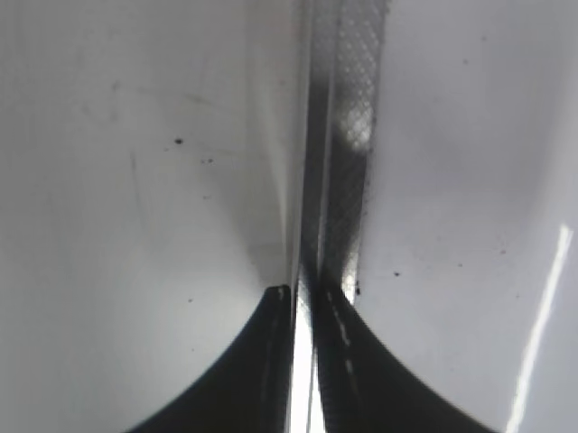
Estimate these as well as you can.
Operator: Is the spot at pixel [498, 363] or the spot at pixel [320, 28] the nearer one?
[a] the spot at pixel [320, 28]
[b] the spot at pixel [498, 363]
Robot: [a] the spot at pixel [320, 28]
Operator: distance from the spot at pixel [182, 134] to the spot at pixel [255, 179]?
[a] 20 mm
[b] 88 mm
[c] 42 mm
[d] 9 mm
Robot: [a] 20 mm
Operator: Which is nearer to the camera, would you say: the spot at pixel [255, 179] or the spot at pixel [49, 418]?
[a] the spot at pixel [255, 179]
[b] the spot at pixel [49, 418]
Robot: [a] the spot at pixel [255, 179]
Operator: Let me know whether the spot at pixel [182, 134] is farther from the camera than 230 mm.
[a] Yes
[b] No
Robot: [b] No
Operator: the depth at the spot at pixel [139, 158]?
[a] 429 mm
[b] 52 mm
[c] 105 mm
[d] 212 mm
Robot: [c] 105 mm
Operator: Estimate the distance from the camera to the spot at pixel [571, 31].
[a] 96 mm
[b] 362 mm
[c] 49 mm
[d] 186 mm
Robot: [a] 96 mm
